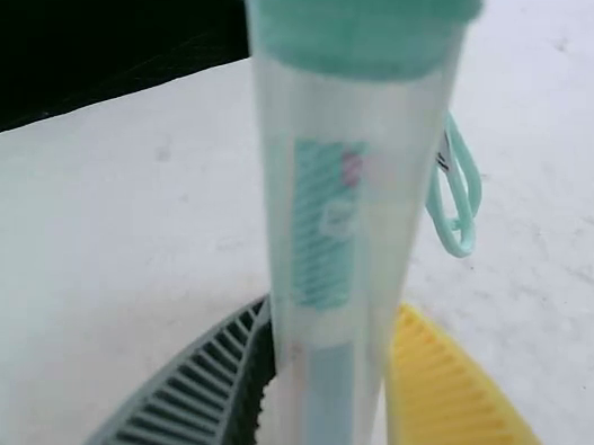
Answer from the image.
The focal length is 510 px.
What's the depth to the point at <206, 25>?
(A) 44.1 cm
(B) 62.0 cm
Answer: B
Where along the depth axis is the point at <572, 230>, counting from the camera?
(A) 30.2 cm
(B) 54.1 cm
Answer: A
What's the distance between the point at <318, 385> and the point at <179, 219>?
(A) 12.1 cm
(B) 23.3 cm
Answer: B
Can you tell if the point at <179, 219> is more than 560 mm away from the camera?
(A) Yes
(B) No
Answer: B
